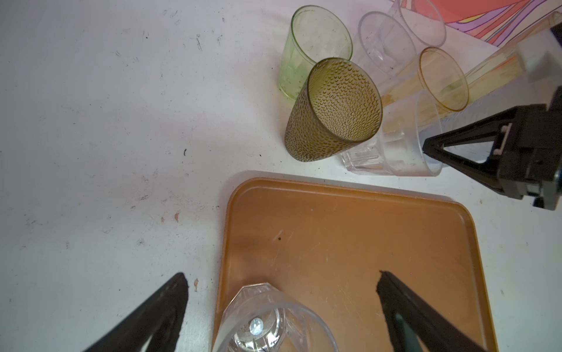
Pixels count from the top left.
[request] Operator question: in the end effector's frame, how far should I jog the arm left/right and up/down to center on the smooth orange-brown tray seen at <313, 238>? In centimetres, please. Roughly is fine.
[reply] right 4 cm and down 8 cm
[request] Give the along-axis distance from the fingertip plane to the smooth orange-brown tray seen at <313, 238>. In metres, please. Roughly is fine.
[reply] approx. 0.11 m
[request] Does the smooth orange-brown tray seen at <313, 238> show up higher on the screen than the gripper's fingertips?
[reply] yes
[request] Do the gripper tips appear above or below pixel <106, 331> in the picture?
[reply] above
